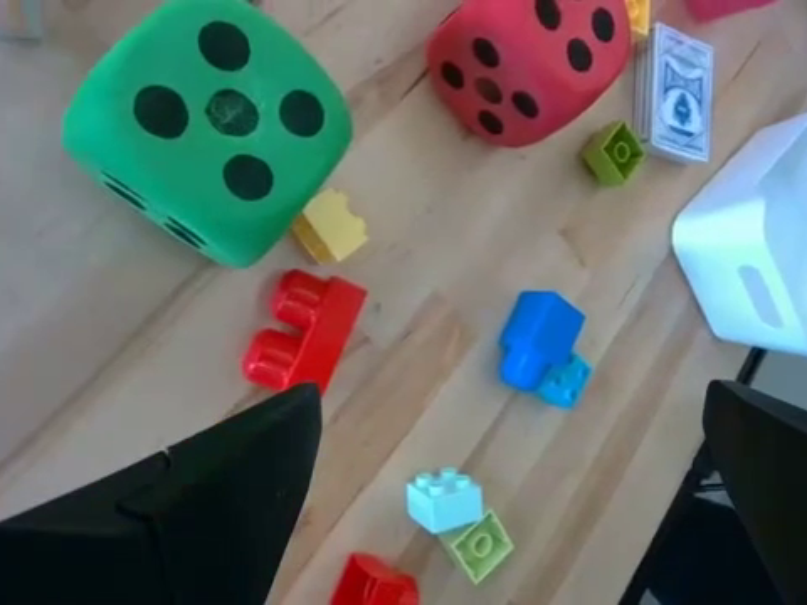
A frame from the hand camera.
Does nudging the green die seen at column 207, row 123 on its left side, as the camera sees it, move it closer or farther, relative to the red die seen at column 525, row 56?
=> closer
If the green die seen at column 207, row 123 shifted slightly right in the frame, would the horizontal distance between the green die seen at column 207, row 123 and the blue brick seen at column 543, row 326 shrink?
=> yes
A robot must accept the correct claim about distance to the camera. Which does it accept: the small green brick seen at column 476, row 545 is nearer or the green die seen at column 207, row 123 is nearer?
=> the green die is nearer
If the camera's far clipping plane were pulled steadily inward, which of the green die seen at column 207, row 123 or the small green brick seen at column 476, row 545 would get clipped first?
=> the small green brick
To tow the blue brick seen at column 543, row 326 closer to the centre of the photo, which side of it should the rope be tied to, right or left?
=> left
